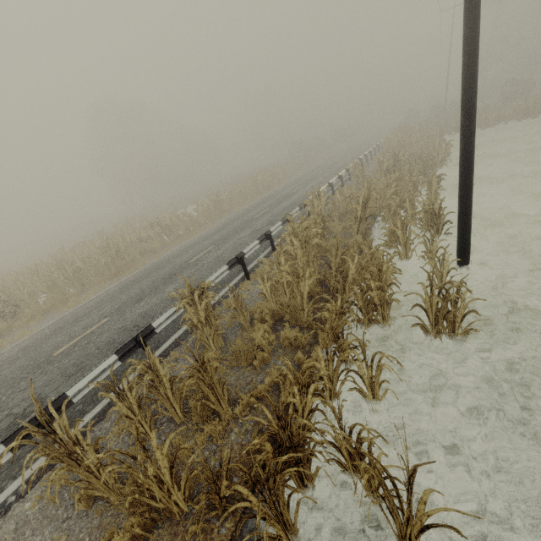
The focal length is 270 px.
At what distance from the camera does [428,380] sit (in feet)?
15.7

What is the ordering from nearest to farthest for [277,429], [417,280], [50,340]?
[277,429] < [417,280] < [50,340]

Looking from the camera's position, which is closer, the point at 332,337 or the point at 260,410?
the point at 260,410

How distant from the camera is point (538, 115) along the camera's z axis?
852 inches

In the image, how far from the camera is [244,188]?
25.6 m

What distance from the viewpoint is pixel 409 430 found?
414 cm

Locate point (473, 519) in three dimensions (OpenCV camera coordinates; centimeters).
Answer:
(234, 287, 312)

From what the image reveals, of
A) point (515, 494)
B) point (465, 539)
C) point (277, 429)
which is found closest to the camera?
point (277, 429)

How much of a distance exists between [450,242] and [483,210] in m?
3.31

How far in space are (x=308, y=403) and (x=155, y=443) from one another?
2021 mm

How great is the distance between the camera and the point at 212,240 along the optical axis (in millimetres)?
14602

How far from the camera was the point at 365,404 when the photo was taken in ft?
15.5

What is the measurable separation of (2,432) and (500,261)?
40.9ft

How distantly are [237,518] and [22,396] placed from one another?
6330 millimetres

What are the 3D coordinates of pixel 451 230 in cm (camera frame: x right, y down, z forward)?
(669, -148, 998)

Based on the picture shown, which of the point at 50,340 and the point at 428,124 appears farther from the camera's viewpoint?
the point at 428,124

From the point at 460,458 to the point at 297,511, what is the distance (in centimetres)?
234

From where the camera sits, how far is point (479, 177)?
47.5 ft

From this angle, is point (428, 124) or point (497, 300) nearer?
point (497, 300)

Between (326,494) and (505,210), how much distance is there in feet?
38.4

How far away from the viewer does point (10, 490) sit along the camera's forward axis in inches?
173

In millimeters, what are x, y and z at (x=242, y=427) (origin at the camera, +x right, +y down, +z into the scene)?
(-462, 2559, 4414)
